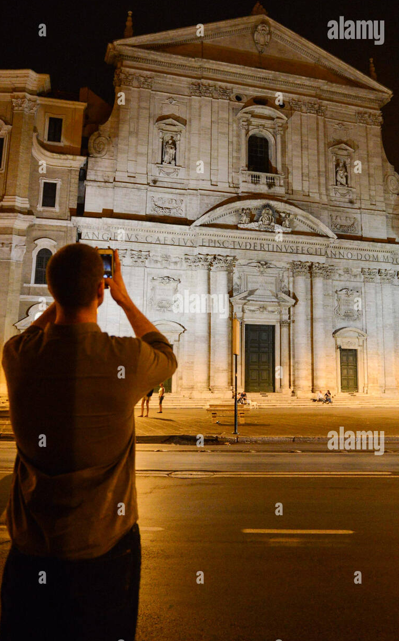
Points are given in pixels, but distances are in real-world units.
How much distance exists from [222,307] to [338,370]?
857 centimetres

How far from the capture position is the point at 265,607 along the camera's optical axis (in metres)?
3.28

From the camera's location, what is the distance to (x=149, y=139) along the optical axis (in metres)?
29.8

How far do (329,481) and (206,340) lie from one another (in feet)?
68.2

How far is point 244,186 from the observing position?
3043cm

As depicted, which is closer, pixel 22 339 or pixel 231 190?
pixel 22 339

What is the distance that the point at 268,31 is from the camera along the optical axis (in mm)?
32392

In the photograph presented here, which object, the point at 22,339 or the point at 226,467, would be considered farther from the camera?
the point at 226,467

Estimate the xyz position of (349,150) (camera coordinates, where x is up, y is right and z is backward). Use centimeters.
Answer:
(1162, 1032, -3334)

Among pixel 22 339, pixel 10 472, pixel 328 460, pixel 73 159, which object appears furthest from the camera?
pixel 73 159

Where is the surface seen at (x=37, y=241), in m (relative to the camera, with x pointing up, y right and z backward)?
(4.44, -9.20, -27.48)

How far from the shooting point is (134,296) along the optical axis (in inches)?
1085

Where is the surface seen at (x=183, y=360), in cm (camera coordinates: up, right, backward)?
(-230, -91, -2787)

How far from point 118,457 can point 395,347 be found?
32.7 metres

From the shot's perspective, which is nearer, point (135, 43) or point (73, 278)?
point (73, 278)

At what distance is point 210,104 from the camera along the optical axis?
101 ft

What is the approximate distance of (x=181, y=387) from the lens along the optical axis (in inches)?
1085

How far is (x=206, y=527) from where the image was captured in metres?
5.07

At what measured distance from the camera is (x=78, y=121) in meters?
29.8

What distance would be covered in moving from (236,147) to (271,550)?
29.8 m

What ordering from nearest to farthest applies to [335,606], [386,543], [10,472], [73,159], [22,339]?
1. [22,339]
2. [335,606]
3. [386,543]
4. [10,472]
5. [73,159]

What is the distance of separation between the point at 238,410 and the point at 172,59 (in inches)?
896

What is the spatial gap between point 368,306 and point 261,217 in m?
9.30
